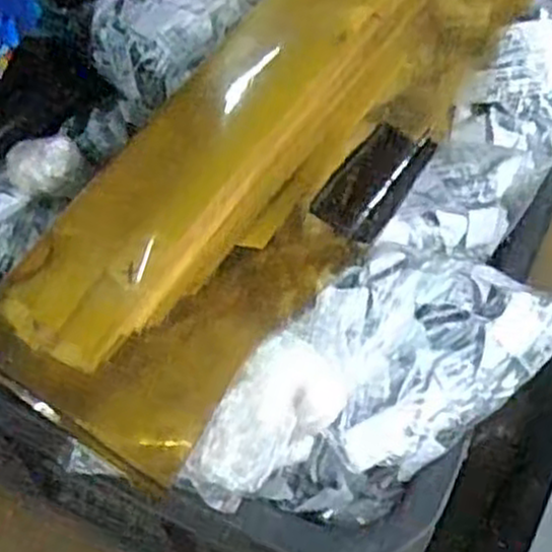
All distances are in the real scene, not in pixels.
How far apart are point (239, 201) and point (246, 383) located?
10.7cm

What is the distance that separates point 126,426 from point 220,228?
104 millimetres

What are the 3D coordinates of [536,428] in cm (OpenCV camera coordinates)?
(16.9, 9.9, 51.9)

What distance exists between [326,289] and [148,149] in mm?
123

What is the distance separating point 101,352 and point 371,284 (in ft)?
0.420

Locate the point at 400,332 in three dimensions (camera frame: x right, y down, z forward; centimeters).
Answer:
(5.5, 2.5, 35.3)

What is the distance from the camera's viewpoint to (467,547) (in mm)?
473

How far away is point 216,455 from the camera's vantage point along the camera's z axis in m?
0.314

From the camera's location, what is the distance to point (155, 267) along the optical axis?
374 millimetres

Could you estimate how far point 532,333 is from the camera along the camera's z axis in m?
0.359

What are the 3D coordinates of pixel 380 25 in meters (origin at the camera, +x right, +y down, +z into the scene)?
(0.056, -0.135, 0.429)

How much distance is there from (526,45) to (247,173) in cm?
19.7

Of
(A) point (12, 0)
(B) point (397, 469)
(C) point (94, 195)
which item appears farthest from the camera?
(A) point (12, 0)

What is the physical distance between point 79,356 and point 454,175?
0.713 ft

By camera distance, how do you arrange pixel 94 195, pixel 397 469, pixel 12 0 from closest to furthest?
pixel 397 469 < pixel 94 195 < pixel 12 0

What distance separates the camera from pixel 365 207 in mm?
379

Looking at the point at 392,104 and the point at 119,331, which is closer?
the point at 119,331

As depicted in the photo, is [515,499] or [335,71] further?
[515,499]

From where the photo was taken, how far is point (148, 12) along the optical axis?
1.579ft

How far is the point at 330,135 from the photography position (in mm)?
423

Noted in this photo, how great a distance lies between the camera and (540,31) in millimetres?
469

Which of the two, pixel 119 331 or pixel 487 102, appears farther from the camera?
pixel 487 102

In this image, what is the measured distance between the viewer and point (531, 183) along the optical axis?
43.8 centimetres
